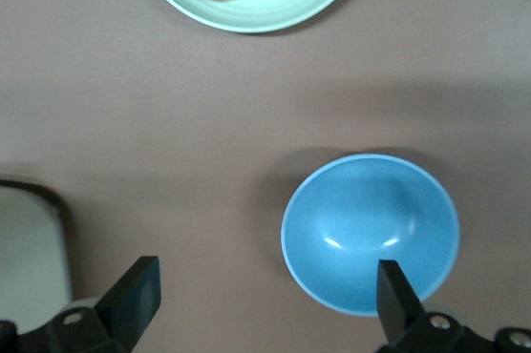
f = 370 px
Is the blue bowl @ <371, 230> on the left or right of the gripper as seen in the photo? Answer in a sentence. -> For alignment with the blue bowl @ <371, 230>, the direction of travel is right.
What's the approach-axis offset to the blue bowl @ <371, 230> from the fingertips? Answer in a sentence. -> The forward offset of the blue bowl @ <371, 230> from the gripper's fingertips along the approach axis is 6.3 inches.
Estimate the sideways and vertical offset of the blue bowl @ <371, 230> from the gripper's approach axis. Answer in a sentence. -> The in-plane displacement from the gripper axis to the blue bowl @ <371, 230> amounts to 3.1 inches to the right and 1.3 inches down.
